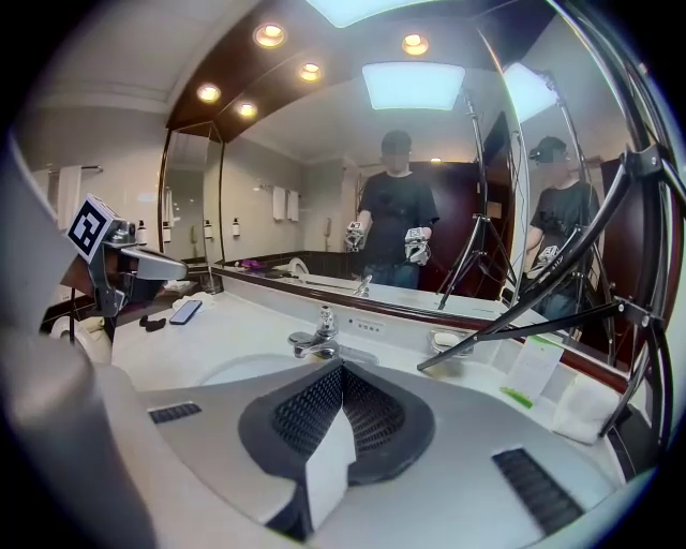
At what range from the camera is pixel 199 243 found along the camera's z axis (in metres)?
1.108

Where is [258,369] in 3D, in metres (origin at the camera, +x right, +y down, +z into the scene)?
(-0.218, 0.229, 0.344)

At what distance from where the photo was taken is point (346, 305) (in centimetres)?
45.8

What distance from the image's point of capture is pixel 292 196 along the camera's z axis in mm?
1709

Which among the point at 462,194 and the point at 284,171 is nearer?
the point at 462,194

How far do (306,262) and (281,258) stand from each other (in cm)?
35.6

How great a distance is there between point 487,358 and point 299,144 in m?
2.279

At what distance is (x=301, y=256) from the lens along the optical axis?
6.772 feet

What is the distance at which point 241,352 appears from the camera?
37.5 centimetres

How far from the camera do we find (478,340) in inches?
7.82

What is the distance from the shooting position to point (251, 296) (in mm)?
675

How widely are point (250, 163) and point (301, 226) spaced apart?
3.145ft

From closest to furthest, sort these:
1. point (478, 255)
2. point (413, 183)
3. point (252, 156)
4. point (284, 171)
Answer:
point (478, 255) → point (413, 183) → point (252, 156) → point (284, 171)

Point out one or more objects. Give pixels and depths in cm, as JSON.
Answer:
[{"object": "faucet", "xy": [316, 339], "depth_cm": 35.9}]

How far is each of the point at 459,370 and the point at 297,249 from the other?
205.1cm

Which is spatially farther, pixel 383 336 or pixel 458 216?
pixel 458 216

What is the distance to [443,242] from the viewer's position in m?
1.472

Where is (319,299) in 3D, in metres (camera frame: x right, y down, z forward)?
(-0.080, 0.068, 0.497)
